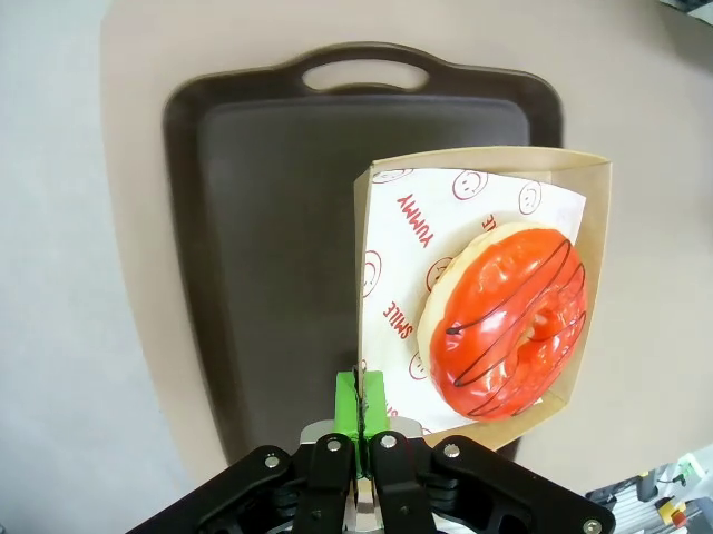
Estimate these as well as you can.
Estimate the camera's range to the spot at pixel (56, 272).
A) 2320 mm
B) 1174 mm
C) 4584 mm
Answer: B
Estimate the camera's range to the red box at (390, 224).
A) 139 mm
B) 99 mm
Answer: A
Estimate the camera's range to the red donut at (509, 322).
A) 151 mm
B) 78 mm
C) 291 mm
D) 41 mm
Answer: A
